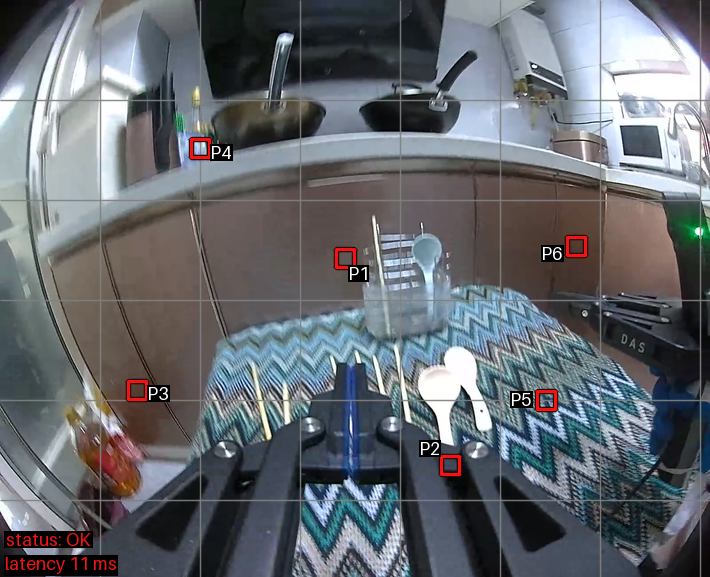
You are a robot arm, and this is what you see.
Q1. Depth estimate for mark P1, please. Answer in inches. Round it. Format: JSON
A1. {"answer_in": 20}

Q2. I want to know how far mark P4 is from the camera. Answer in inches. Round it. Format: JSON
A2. {"answer_in": 24}

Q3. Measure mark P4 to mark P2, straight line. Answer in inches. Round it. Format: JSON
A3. {"answer_in": 34}

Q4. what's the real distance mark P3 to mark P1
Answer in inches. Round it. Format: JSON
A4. {"answer_in": 26}

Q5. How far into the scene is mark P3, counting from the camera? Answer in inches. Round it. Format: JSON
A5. {"answer_in": 22}

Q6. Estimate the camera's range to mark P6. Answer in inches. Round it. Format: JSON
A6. {"answer_in": 24}

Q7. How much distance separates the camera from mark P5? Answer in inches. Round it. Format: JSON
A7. {"answer_in": 10}

